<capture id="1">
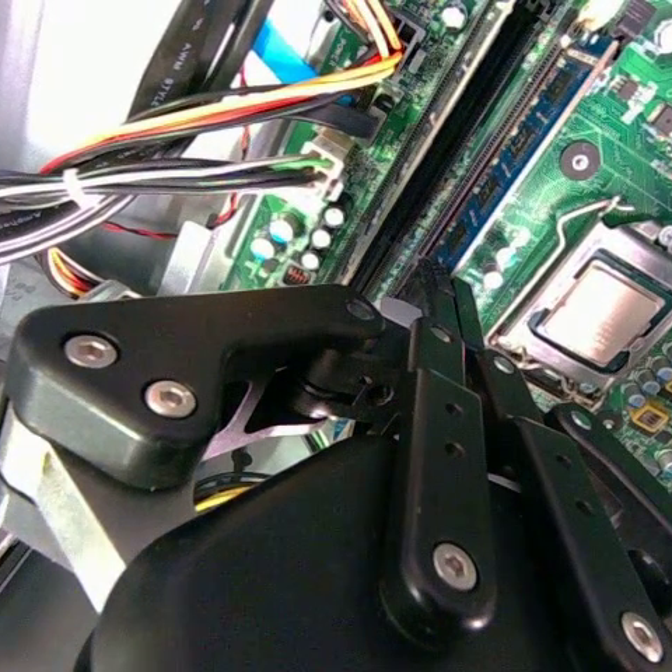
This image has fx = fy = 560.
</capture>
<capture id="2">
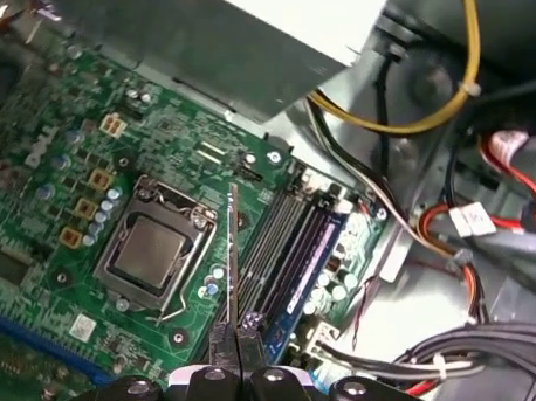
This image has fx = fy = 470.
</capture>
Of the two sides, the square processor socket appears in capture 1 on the right.
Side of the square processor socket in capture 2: left.
